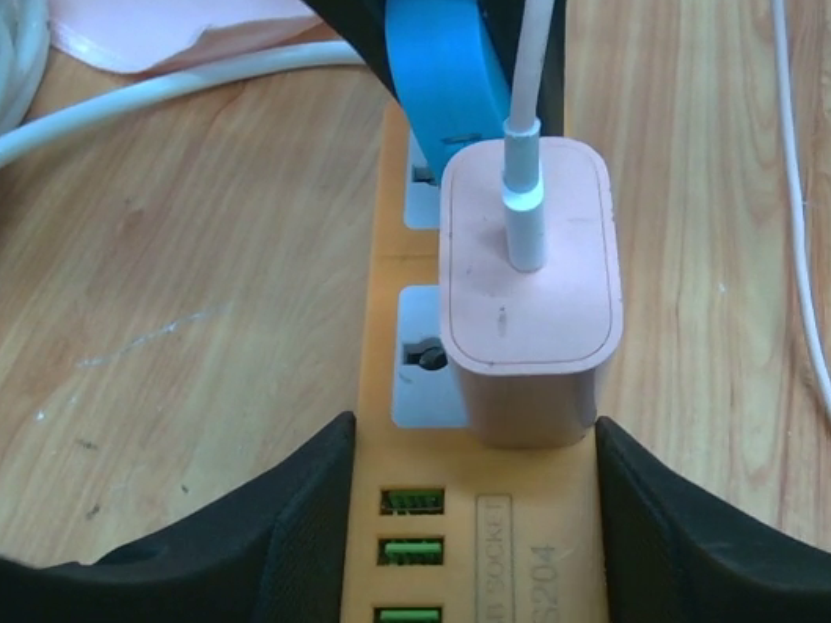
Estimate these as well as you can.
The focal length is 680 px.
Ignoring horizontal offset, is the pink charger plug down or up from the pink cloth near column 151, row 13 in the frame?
down
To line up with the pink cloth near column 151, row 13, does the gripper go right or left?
left
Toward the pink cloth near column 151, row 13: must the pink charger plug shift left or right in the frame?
left
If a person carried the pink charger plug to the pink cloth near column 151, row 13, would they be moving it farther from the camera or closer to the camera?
farther
